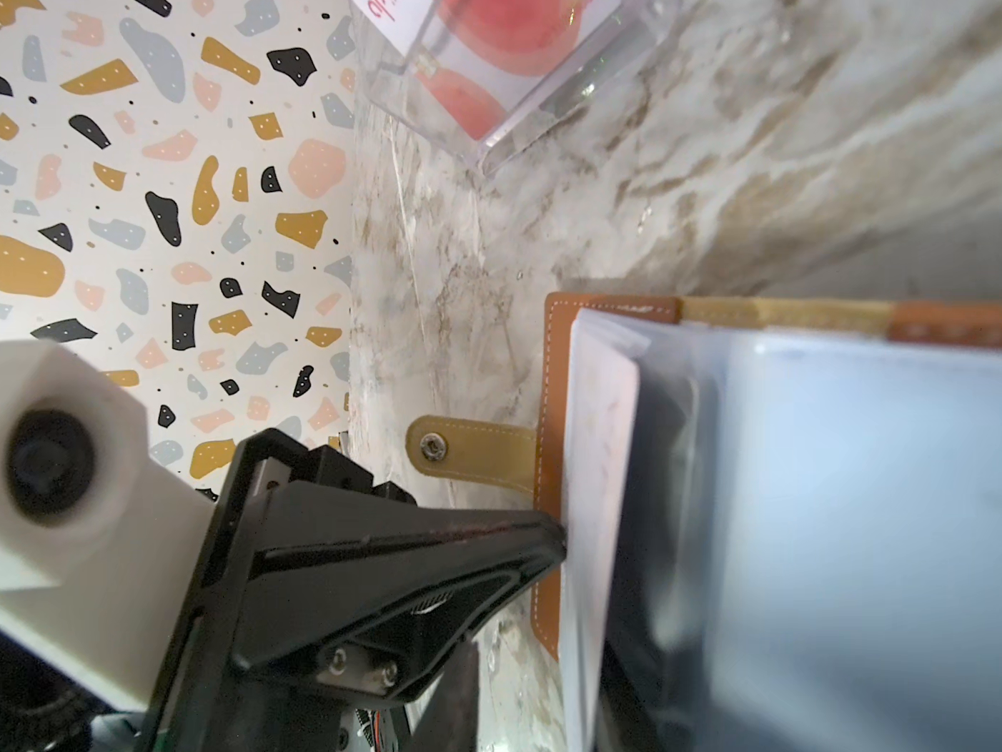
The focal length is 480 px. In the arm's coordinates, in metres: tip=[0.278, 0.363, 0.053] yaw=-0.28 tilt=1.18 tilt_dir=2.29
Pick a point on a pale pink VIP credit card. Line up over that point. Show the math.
Pale pink VIP credit card: at (515, 16)
Going straight down, the gripper lands at: (662, 630)
Error right in the image ≈ -0.017 m
Error up in the image ≈ 0.139 m
Image right, in the arm's axes = (cos(yaw), sin(yaw)) = (cos(-0.28), sin(-0.28)) = (0.961, -0.276)
Image up, in the arm's axes = (-sin(yaw), cos(yaw)) = (0.276, 0.961)
Move = error right × image right + error up × image up = -0.017 × (0.961, -0.276) + 0.139 × (0.276, 0.961) = (0.022, 0.138) m
New position = tip + move = (0.278, 0.363) + (0.022, 0.138) = (0.300, 0.501) m
Length of the move = √(0.022² + 0.138²) = 0.140 m
Lined up before moving (within 0.02 m)? 0.140 ≥ 0.02, so no
